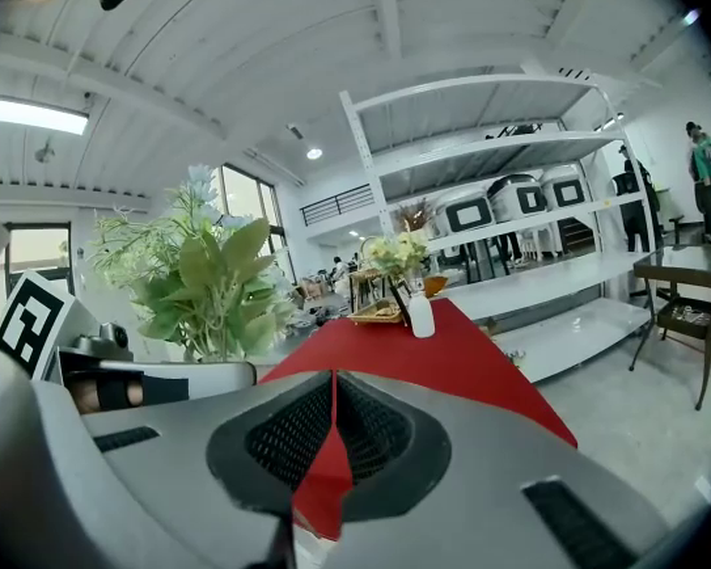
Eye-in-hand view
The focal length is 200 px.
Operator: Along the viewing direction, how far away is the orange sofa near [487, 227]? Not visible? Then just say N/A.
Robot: N/A
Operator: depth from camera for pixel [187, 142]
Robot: approximately 1419 mm
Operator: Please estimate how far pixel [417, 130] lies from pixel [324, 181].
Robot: approximately 5721 mm
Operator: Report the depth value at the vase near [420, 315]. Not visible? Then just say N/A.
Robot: approximately 548 mm
